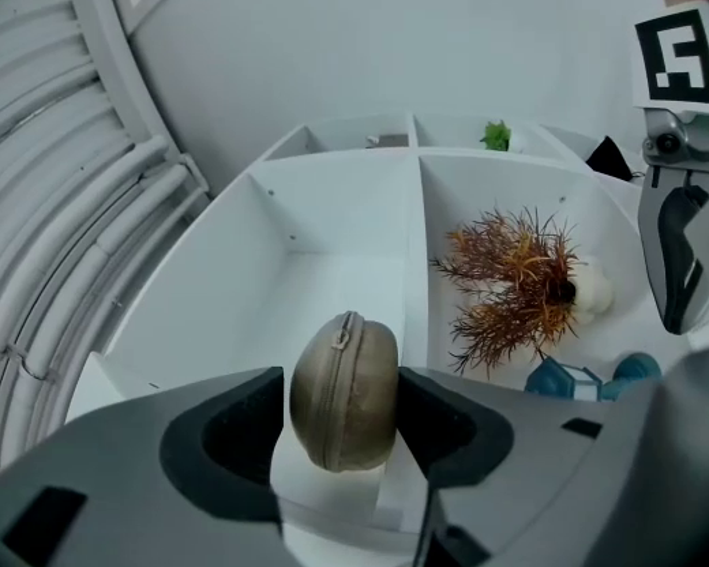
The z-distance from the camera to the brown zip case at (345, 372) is 3.0 inches.
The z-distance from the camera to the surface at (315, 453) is 2.9 inches.
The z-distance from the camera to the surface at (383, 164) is 11.7 inches.
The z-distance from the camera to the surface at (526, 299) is 8.3 inches.
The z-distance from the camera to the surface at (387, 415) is 3.0 inches.
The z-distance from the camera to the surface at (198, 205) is 34.1 inches.
